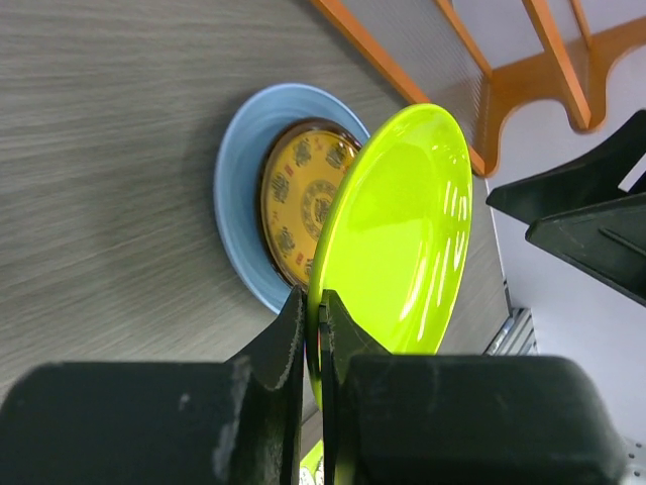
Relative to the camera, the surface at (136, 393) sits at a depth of 0.032 m.
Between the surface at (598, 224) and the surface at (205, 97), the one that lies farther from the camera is the surface at (205, 97).
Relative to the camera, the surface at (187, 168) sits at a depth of 0.273 m.
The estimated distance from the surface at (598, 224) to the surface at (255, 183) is 0.215 m.
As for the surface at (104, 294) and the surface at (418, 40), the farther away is the surface at (418, 40).
